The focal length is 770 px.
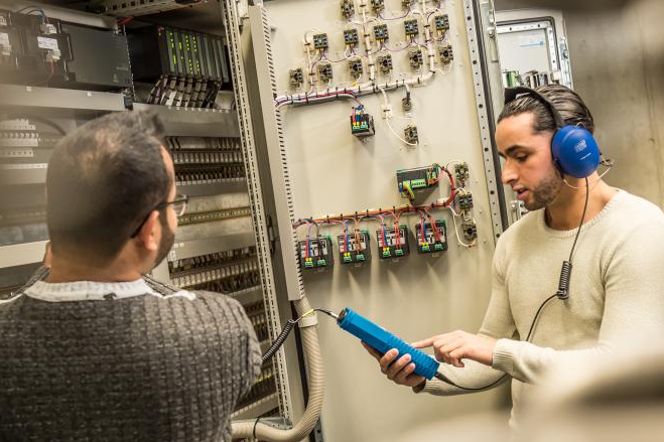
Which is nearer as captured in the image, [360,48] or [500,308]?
[500,308]

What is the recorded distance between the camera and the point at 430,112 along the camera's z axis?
2804 millimetres

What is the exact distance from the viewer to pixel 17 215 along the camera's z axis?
213 centimetres

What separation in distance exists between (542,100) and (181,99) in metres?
1.75

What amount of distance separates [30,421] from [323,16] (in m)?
1.96

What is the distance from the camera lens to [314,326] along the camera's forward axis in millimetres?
2710

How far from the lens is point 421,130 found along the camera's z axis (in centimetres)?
281

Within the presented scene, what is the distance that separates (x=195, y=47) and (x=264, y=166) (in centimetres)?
54

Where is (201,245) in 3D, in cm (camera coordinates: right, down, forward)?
(-48, 9, 285)

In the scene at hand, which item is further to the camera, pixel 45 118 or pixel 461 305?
pixel 461 305

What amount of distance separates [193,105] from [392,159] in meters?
0.83

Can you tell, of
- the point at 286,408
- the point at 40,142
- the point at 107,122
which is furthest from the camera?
the point at 286,408

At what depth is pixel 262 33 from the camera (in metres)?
2.71

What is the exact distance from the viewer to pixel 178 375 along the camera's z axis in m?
1.30

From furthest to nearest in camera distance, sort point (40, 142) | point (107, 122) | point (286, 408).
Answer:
1. point (286, 408)
2. point (40, 142)
3. point (107, 122)

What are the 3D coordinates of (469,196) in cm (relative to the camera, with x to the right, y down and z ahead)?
(50, -9, 278)

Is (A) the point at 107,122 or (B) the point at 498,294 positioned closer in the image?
(A) the point at 107,122

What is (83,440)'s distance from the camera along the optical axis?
128 cm

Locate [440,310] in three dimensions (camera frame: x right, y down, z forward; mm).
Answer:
(400, 329, 2815)

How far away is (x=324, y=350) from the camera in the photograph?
2.90m

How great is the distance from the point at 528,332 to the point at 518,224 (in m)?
0.30

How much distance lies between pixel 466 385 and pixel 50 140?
1.35 metres

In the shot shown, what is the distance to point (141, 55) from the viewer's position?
2.84m
